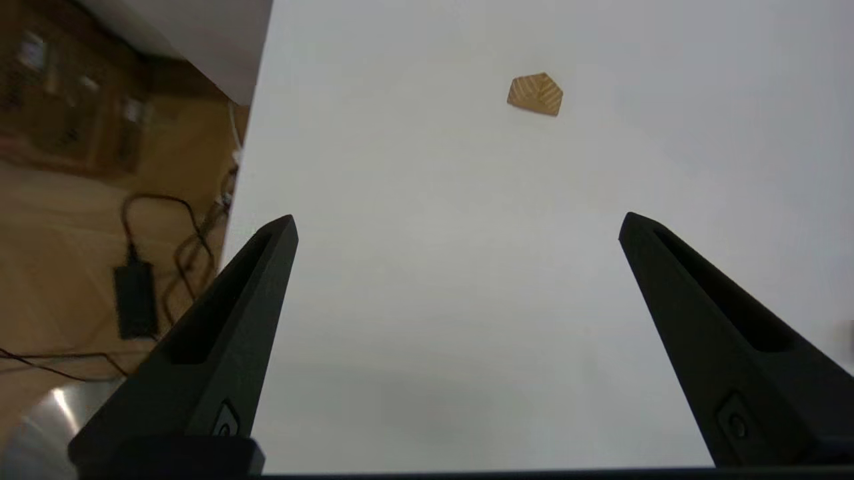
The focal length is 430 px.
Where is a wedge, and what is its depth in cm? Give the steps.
Pixel: (535, 95)
Edges: (511, 84), (561, 98)
Size in the image = sqrt((561 - 511)**2 + (98 - 84)**2) = 52 px
Real size ~ 4.8 cm
Depth = focal length * real size / size in the image = 430 * 4.8 / 52 = 39.7 cm
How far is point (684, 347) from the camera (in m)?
0.092
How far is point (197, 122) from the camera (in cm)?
116.4
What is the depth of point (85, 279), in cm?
112.2
